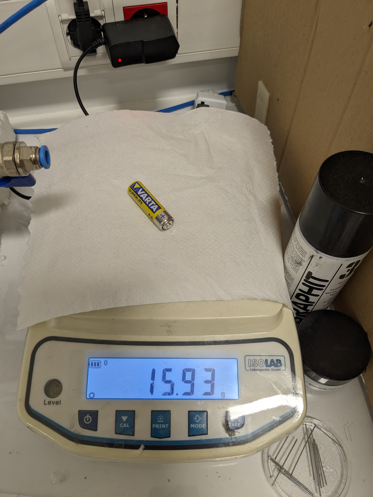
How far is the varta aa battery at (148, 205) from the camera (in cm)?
31.6
